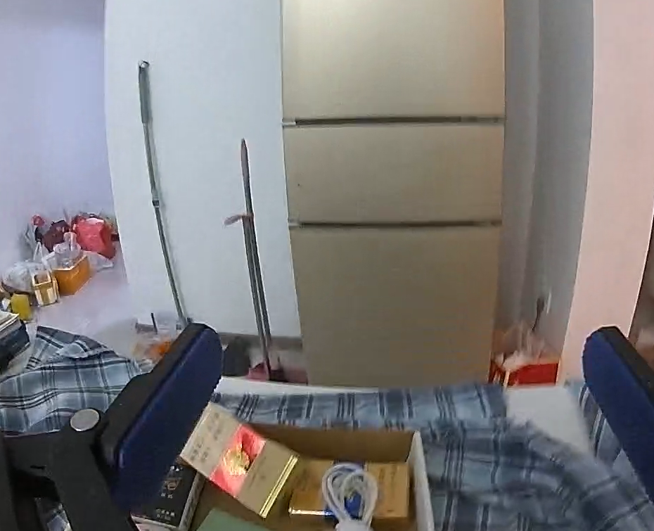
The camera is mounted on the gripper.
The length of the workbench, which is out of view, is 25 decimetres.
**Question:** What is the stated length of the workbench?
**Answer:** 25 decimetres

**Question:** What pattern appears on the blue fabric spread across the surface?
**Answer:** A plaid pattern

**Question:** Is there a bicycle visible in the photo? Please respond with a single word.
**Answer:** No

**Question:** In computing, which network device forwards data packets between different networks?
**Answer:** A router

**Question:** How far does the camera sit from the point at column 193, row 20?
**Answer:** 1.39 meters.

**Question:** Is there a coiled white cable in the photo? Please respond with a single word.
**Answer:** Yes

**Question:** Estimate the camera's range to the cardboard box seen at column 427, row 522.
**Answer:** 0.24 meters.

